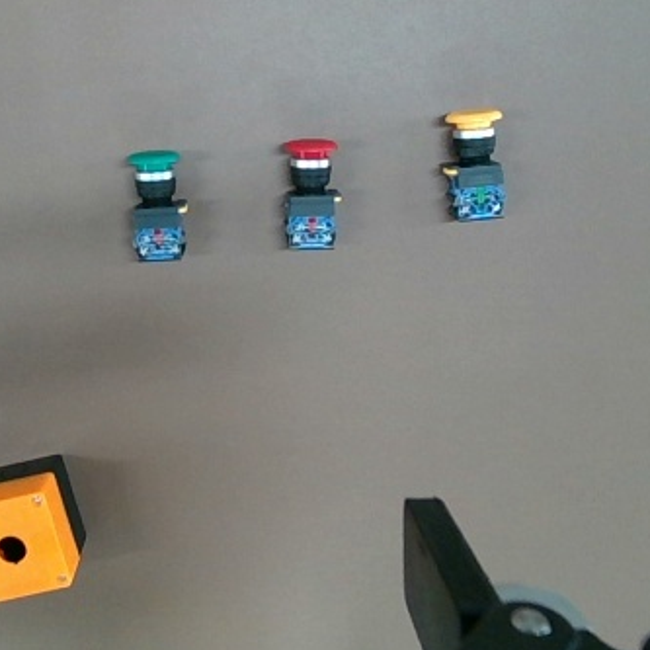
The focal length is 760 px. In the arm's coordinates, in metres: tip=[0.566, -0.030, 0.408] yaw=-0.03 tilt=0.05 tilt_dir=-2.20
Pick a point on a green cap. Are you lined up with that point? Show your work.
Green cap: pixel (145, 162)
Where the gripper would land: (226, 233)
Gap right in the picture ≈ -0.056 m
Gap up in the picture ≈ 0.055 m
Picture right, in the arm's axes = (cos(yaw), sin(yaw)) = (cos(-0.03), sin(-0.03)) = (1.000, -0.030)
Picture up, in the arm's axes = (-sin(yaw), cos(yaw)) = (0.030, 1.000)
Move = gap right * picture right + gap up * picture up = -0.056 * (1.000, -0.030) + 0.055 * (0.030, 1.000) = (-0.054, 0.057) m
New position = tip + move = (0.566, -0.030) + (-0.054, 0.057) = (0.512, 0.027) m
Length of the move = sqrt((-0.054)^2 + 0.057^2) = 0.079 m
Lined up (within 0.02 m)? 0.079 >= 0.02, so no
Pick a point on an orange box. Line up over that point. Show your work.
Orange box: pixel (20, 524)
Where the gripper would land: (226, 233)
Gap right in the picture ≈ -0.150 m
Gap up in the picture ≈ -0.201 m
Picture right, in the arm's axes = (cos(yaw), sin(yaw)) = (cos(-0.03), sin(-0.03)) = (1.000, -0.030)
Picture up, in the arm's axes = (-sin(yaw), cos(yaw)) = (0.030, 1.000)
Move = gap right * picture right + gap up * picture up = -0.150 * (1.000, -0.030) + (-0.201) * (0.030, 1.000) = (-0.156, -0.197) m
New position = tip + move = (0.566, -0.030) + (-0.156, -0.197) = (0.410, -0.227) m
Length of the move = sqrt((-0.156)^2 + (-0.197)^2) = 0.251 m
Lined up before moving (within 0.02 m)? 0.251 >= 0.02, so no
